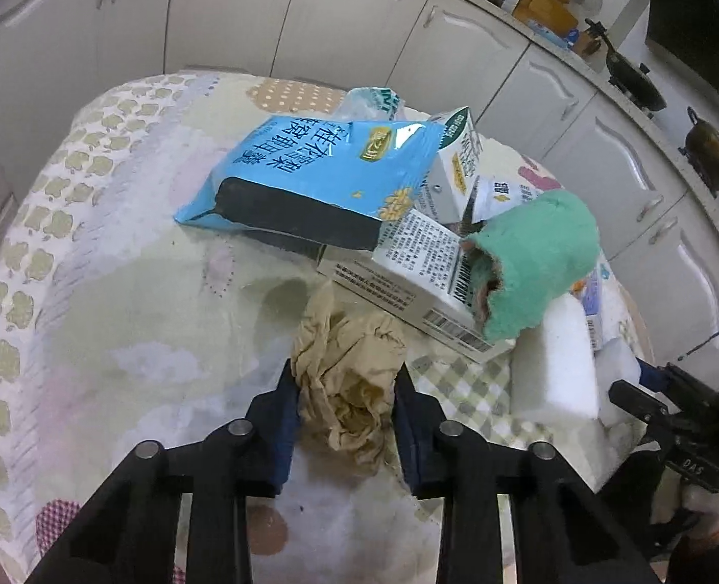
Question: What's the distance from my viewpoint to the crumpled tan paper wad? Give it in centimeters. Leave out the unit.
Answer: 10.2

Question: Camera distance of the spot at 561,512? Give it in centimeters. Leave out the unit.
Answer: 4.6

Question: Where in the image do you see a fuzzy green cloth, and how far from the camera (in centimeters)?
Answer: 535,263, 12.6 cm

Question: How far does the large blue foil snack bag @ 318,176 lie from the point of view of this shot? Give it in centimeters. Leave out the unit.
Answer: 11.5

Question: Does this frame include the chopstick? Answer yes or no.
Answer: no

